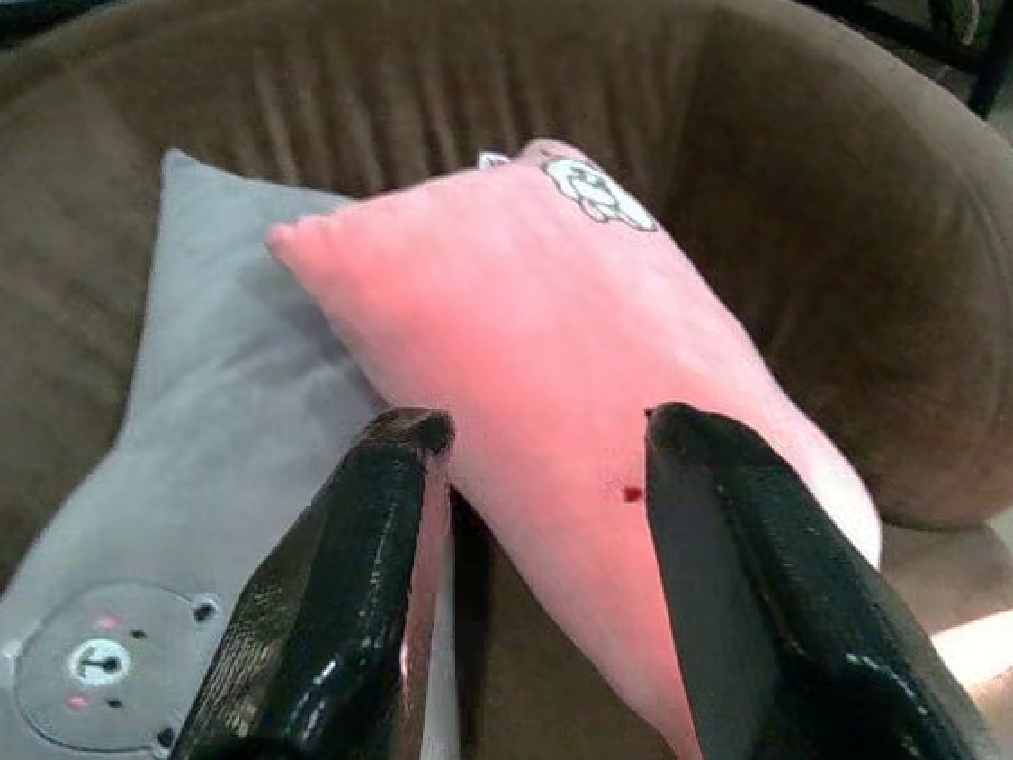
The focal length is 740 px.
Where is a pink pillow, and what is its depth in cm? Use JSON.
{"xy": [517, 298], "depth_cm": 39.7}
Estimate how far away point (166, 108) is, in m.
0.53
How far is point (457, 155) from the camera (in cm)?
58.7
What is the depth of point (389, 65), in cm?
56.9
